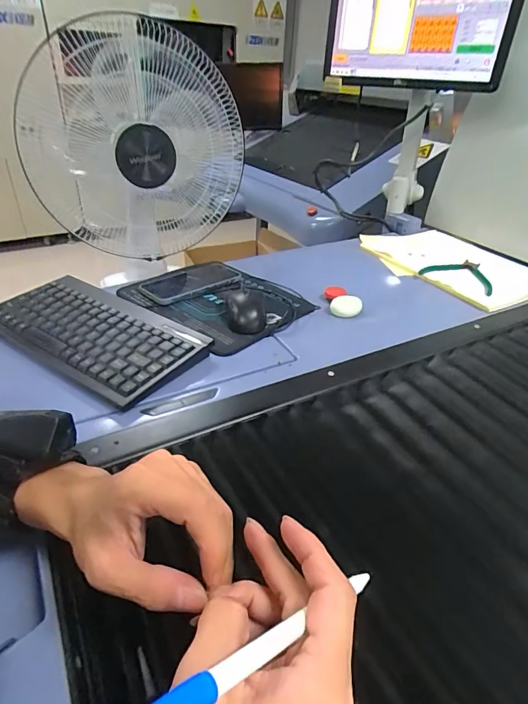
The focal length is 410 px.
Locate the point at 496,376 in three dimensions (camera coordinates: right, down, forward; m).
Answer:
(0.292, 0.031, 0.519)

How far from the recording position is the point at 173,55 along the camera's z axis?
2.789 ft

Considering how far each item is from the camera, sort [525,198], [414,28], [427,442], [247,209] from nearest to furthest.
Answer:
1. [427,442]
2. [414,28]
3. [525,198]
4. [247,209]

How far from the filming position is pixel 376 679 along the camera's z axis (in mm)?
257

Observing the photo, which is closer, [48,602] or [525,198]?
[48,602]

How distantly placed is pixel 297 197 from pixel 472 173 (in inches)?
35.90

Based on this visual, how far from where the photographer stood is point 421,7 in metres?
0.76

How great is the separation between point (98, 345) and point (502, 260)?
2.548 feet

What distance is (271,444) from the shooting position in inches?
16.45

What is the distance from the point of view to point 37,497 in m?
0.28

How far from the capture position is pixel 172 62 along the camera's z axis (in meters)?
0.86

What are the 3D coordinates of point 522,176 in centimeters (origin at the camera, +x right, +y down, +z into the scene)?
(59.6, -40.5, 95.4)

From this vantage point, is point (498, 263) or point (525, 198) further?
point (525, 198)

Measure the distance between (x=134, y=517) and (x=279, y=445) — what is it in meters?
0.21

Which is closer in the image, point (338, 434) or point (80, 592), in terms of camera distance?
point (80, 592)

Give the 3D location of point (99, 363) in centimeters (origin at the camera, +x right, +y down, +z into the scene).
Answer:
(-18.6, 1.3, 47.0)

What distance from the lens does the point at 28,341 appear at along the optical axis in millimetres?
508

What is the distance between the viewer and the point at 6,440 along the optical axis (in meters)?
0.28

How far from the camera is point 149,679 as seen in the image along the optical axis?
262mm

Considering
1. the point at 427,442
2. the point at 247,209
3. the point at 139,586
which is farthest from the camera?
the point at 247,209

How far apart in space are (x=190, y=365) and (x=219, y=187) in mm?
876

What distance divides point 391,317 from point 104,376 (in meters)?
0.43

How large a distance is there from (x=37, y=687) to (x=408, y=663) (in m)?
0.23
